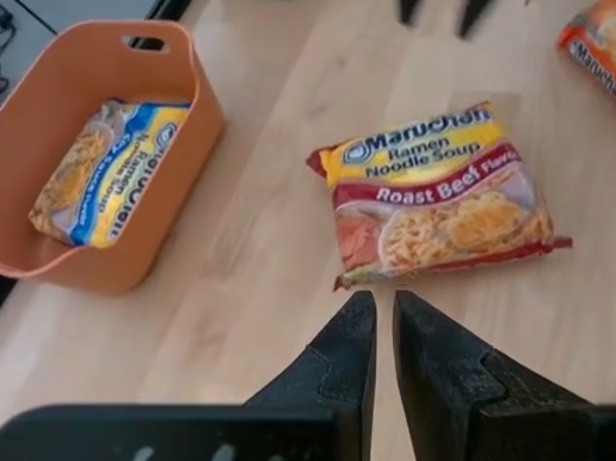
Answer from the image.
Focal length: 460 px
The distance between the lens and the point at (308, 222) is 320 millimetres.
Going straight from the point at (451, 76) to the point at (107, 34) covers 273 millimetres.
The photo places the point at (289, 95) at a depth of 382 millimetres.
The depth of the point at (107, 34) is 375 millimetres.
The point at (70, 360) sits 332 millimetres from the camera.
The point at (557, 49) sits 316 millimetres from the camera.
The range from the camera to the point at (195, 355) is 301 millimetres.
